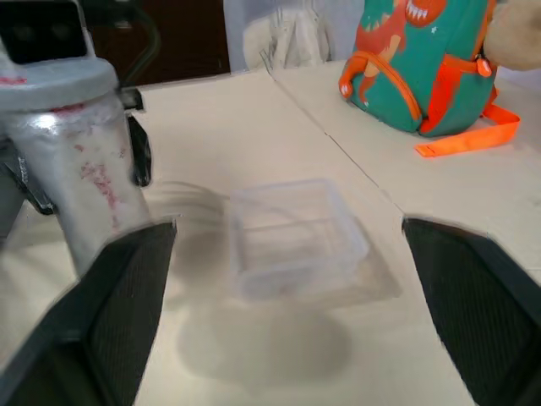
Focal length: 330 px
1. Need the farther of pixel x=107, y=266 and pixel x=40, y=268 from the camera.
Given pixel x=107, y=266 and pixel x=40, y=268, the farther one from the lens is pixel x=40, y=268.
2. Of the two, the box seen at x=297, y=236 and pixel x=383, y=189, which one is farther back?
From the camera's viewpoint, the farther of the box seen at x=297, y=236 and pixel x=383, y=189 is pixel x=383, y=189.
3. How far does the camera sit from pixel x=101, y=139?
From the viewpoint of this photo, pixel x=101, y=139 is 15.4 centimetres away.
4. Looking at this photo, what's the depth of pixel x=310, y=60?
The estimated depth of pixel x=310, y=60 from the camera is 125.2 centimetres.
5. pixel x=442, y=324 vs pixel x=497, y=142, which is further away
Between pixel x=442, y=324 and pixel x=497, y=142, the greater distance from the camera belongs to pixel x=497, y=142.
6. Tell me the distance between the box seen at x=297, y=236 and pixel x=497, y=142.
The 3D distance between the box seen at x=297, y=236 and pixel x=497, y=142 comes to 35.5 centimetres.
